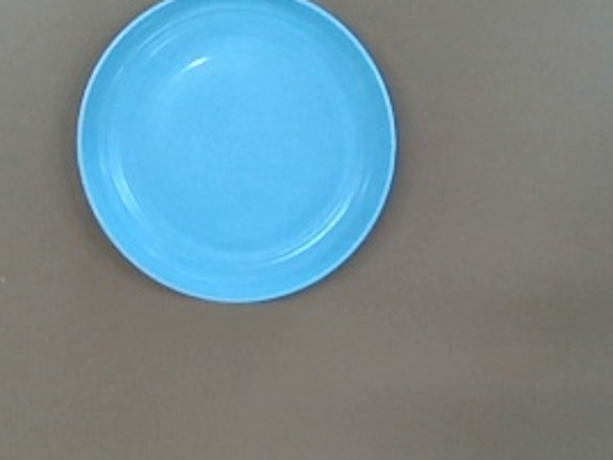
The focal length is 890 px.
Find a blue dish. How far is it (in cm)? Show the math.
Position in the image: (238, 142)
Endpoints: (76, 143), (397, 143)
Apparent size = 397 - 76 = 321 px
Real size ~ 20.2 cm
Depth = focal length * real size / apparent size = 890 * 20.2 / 321 = 56.0 cm
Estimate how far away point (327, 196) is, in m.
0.57
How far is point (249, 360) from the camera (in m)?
0.60
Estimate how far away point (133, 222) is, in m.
0.57
